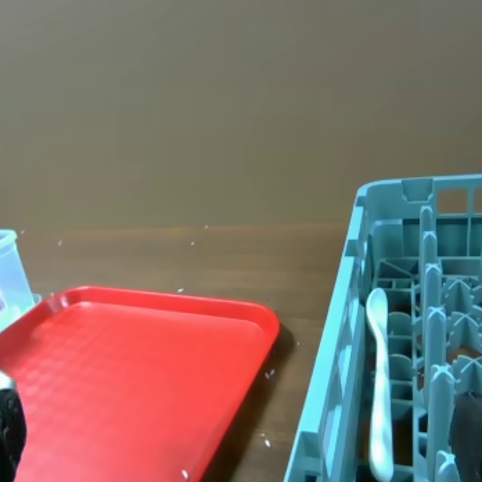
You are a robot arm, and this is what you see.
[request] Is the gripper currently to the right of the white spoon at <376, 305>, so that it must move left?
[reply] no
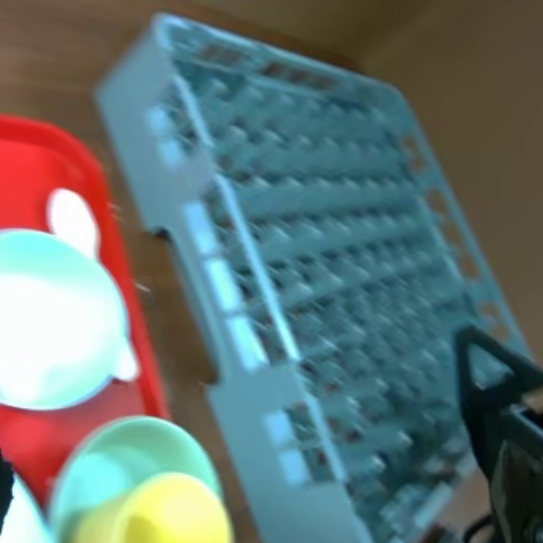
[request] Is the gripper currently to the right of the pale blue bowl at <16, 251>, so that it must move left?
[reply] yes
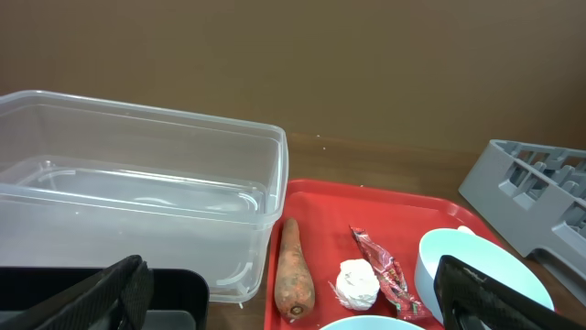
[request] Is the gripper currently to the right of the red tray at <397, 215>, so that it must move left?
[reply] no
